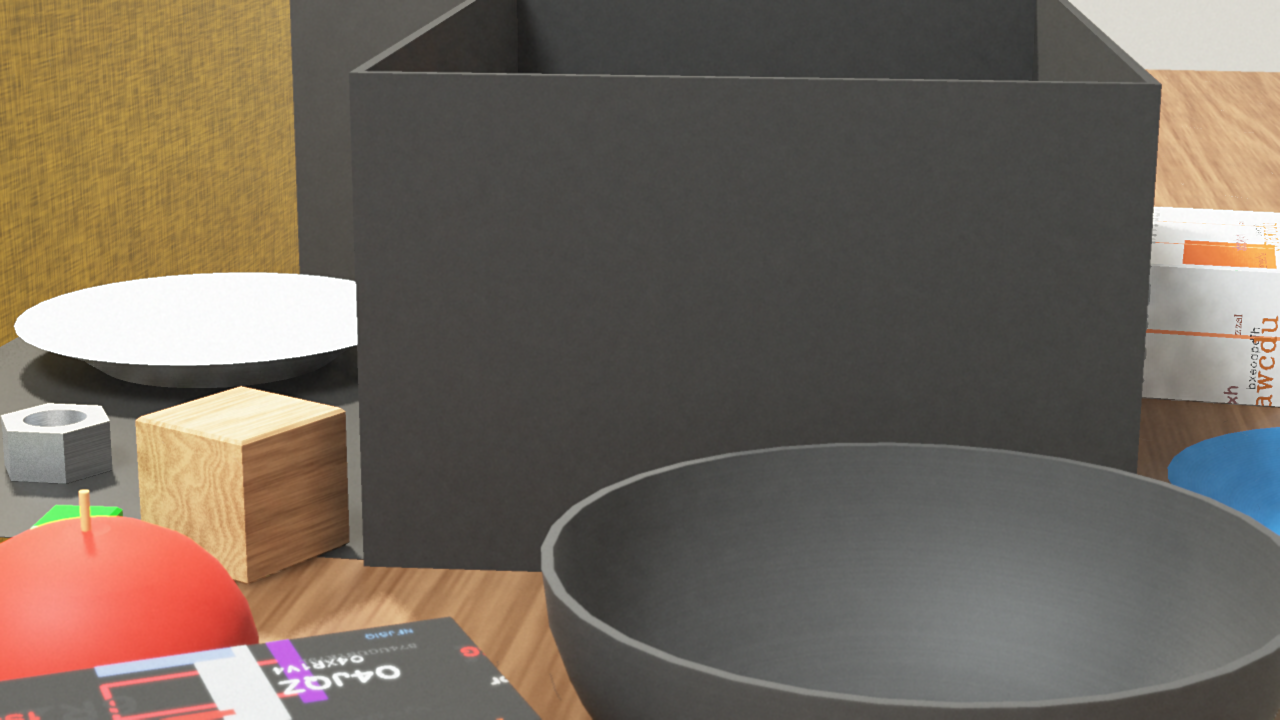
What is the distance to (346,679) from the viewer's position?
47.7cm

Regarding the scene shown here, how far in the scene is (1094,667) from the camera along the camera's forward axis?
24.19 inches

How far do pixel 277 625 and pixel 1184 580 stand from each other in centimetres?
28.5

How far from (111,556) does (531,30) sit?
0.582 meters

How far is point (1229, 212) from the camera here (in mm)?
1065

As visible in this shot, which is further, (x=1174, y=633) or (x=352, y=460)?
(x=352, y=460)

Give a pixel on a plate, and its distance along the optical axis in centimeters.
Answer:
(200, 328), 106.5 centimeters

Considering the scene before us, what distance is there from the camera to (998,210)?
70.8 cm

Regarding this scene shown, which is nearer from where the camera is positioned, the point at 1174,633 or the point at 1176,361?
the point at 1174,633

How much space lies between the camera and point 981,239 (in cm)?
71.1

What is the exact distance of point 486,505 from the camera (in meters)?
0.747

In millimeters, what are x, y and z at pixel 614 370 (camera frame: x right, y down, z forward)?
(-8, 4, 732)

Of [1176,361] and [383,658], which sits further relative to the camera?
[1176,361]

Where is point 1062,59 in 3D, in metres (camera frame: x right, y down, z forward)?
(0.180, -0.128, 0.938)

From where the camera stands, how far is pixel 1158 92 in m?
0.694

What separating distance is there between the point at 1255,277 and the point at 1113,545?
1.159 feet

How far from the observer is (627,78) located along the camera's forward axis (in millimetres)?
707

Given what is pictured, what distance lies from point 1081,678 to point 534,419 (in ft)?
0.698
